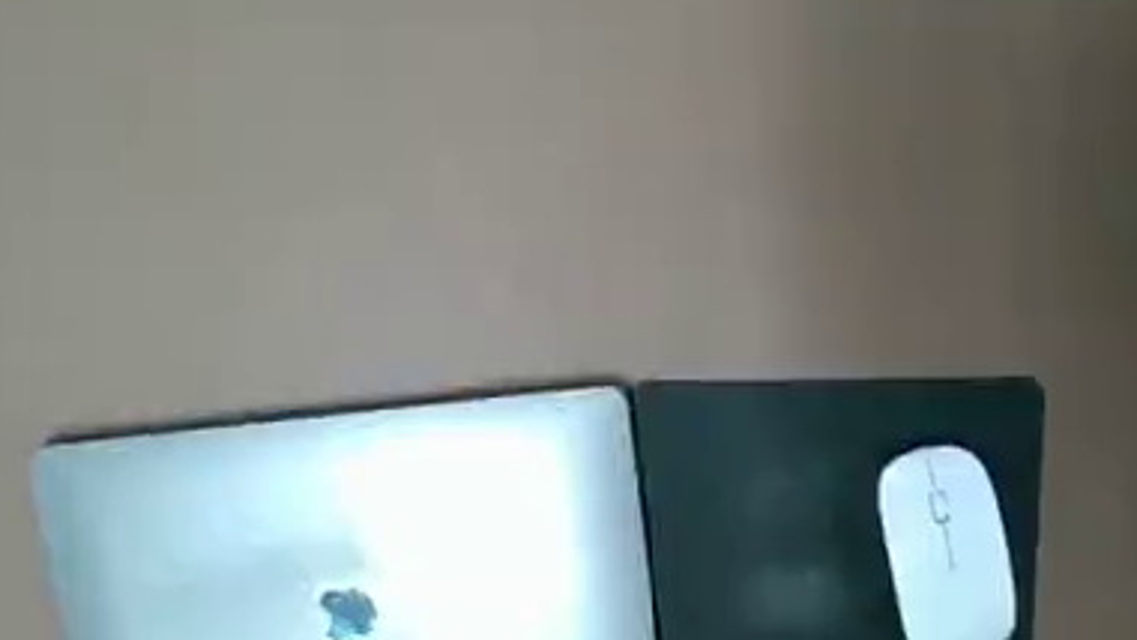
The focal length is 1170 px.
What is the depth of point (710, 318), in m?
0.572
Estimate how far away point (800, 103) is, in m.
0.552
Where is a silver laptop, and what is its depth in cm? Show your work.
Pixel: (408, 587)
Edge pixels: (70, 639), (648, 579)
Size in the image = √((648 − 70)² + (639 − 579)²) = 581 px
Physical size ≈ 30.2 cm
Depth = focal length × physical size / size in the image = 1170 × 30.2 / 581 = 60.8 cm
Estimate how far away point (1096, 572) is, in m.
0.593
